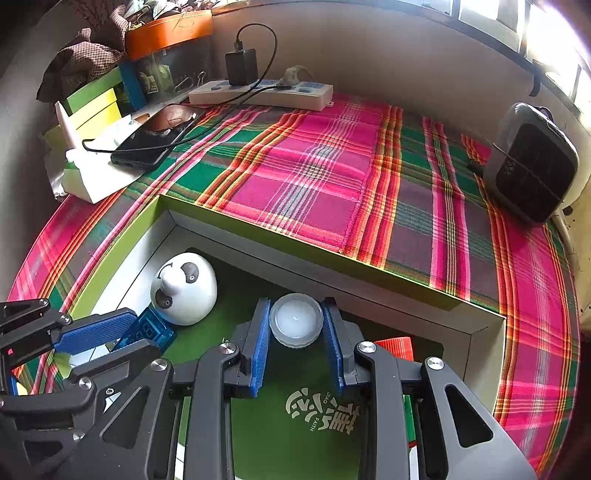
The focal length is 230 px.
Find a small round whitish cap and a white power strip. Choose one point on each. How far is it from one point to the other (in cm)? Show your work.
Small round whitish cap: pixel (296, 319), depth ≈ 10.8 cm
White power strip: pixel (262, 94), depth ≈ 28.7 cm
Difference across the image ≈ 27.3 cm
Depth difference = 28.7 − 10.8 = 17.9 cm
Total distance = √(difference across the image² + depth difference²) = √(27.3² + 17.9²) = 32.6 cm
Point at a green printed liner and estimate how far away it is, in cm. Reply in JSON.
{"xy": [266, 436], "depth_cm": 8.8}
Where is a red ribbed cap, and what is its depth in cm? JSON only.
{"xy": [397, 347], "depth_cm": 8.9}
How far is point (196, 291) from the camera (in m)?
0.118
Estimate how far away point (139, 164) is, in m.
0.204
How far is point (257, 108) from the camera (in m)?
0.292
